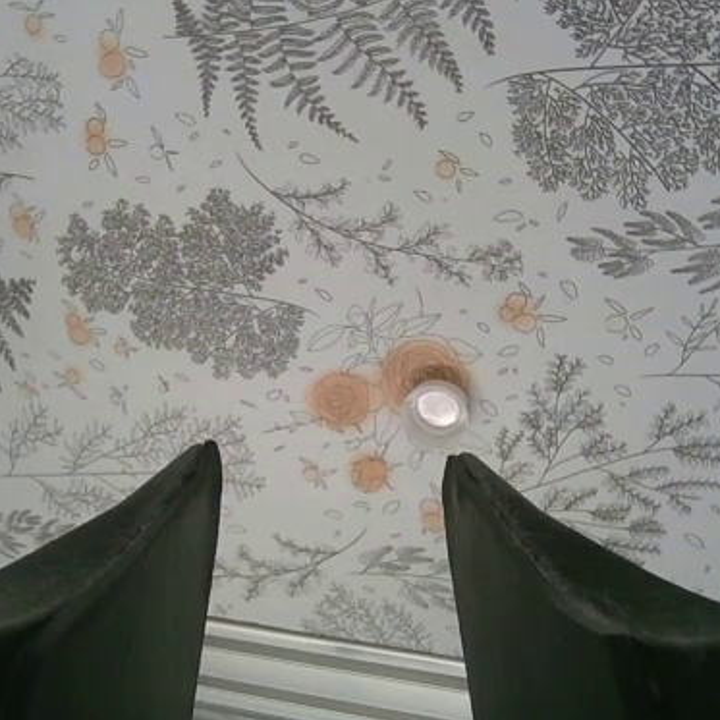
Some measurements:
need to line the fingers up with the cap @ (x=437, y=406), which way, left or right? right
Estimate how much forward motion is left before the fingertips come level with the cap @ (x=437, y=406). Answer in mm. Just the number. 125
